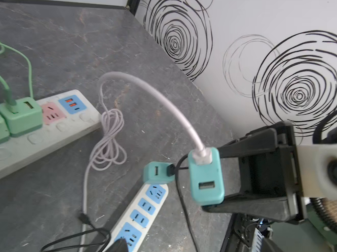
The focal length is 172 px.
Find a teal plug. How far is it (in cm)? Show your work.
Location: (205, 178)
Edges: (189, 179), (222, 175)
Span in pixels = √((222 - 189)² + (179 - 175)²) = 33 px
Actual span ≈ 2.5 cm
Distance = focal length × actual span / span in pixels = 172 × 2.5 / 33 = 13.0 cm
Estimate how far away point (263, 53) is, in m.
0.578
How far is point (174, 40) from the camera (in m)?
0.692
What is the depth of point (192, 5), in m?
0.605
